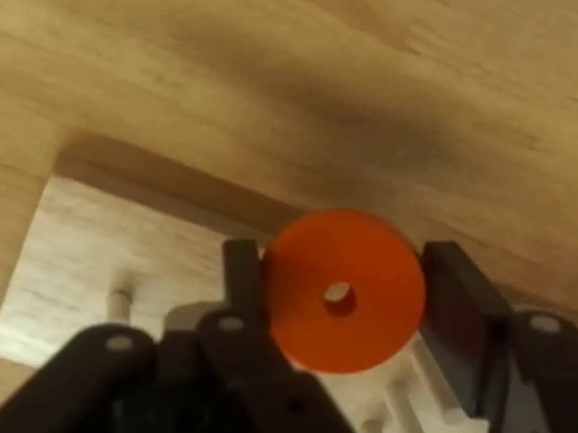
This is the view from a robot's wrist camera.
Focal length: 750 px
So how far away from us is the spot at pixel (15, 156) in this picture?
~178 mm
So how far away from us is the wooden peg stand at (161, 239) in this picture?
~190 mm
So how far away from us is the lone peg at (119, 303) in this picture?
~193 mm
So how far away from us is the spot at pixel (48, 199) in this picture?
~179 mm
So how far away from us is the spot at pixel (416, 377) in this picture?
~220 mm
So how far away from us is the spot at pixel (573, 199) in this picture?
~210 mm
